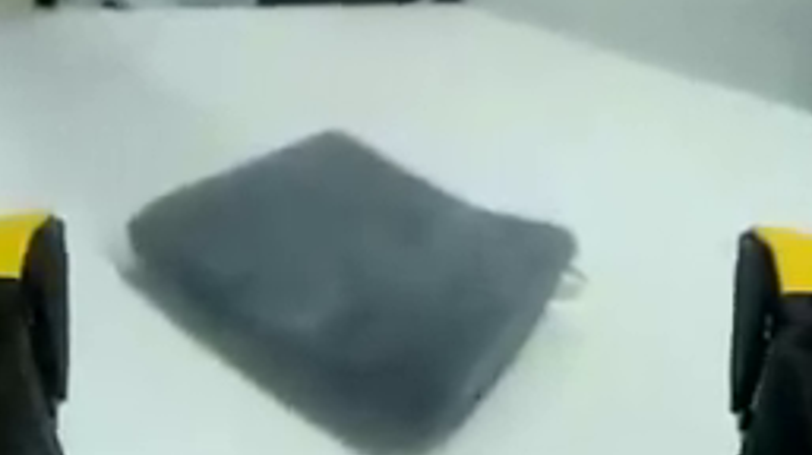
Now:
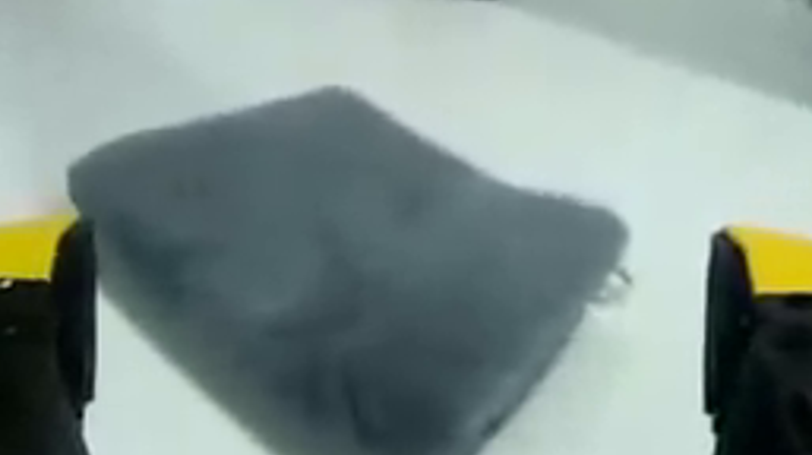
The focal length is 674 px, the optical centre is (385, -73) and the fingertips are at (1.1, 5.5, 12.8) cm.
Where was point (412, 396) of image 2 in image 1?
[418, 377]
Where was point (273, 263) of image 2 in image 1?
[302, 286]
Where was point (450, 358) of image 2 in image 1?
[444, 347]
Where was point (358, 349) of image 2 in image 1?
[374, 346]
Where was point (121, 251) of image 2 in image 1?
[181, 288]
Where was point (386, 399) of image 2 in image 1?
[398, 380]
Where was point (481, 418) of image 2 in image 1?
[470, 389]
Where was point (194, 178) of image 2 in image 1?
[231, 223]
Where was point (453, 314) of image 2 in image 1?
[444, 313]
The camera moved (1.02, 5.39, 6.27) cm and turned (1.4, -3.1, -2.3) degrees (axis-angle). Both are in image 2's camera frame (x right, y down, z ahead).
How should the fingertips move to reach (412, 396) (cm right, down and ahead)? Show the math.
Match in image 1: (418, 377)
Lens distortion: too large to triangulate
Depth ≈ 16.1 cm
Right of the camera ≈ 0.8 cm
Down from the camera ≈ 13.6 cm
Offset = (right, down, depth) - fingertips = (0.8, 13.6, 16.1) - (1.1, 5.5, 12.8) = (-0.3, 8.1, 3.3) cm
Between the fingers? no
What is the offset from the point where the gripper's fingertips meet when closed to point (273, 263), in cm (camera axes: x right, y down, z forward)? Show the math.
Match in image 1: (302, 286)
Lens distortion: large, but it has little effect on this depth
With the camera's turn undone = (302, 286) rotated by (-1.4, 3.1, 2.3) degrees = (323, 302)
Shift in x = 323 - 273 = 50 px
Pixels from centre = 323 - 385 = -62 px
Depth = (focal length * move right - pixels from centre * move ahead) / shift = (674 * 1.02 - (-62) * 6.27) / 50 = (687.48 - (-388.74)) / 50 = 1076.22 / 50 = 21.5 cm
Right of the camera ≈ -4.0 cm
Down from the camera ≈ 11.9 cm
Offset = (right, down, depth) - fingertips = (-4.0, 11.9, 21.5) - (1.1, 5.5, 12.8) = (-5.1, 6.4, 8.7) cm
Between the fingers? no
